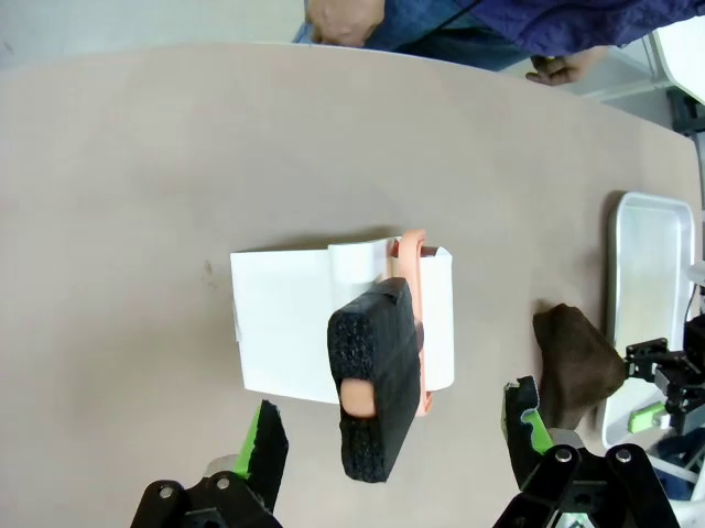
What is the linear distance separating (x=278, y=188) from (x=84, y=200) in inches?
5.56

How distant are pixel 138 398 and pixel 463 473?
327 millimetres

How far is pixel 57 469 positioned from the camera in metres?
0.228

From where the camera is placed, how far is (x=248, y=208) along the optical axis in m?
0.275

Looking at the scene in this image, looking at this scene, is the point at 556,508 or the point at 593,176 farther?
the point at 593,176

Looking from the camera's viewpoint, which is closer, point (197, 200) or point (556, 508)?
point (556, 508)

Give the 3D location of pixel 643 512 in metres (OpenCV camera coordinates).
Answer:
(0.066, 0.055, 0.060)

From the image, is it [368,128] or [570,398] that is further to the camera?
[570,398]

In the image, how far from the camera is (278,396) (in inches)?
11.62

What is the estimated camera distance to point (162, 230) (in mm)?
253

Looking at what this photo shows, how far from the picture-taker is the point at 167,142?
0.813 feet

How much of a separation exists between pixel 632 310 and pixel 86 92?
2.223 ft

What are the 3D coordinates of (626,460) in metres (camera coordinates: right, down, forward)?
(0.070, 0.049, 0.077)

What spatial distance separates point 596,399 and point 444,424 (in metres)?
0.190

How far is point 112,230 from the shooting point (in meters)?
0.240

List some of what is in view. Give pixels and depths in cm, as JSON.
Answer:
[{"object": "handle", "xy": [356, 398], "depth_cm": 15.7}]

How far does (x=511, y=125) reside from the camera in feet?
1.185

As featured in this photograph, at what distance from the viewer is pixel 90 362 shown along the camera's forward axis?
9.42 inches
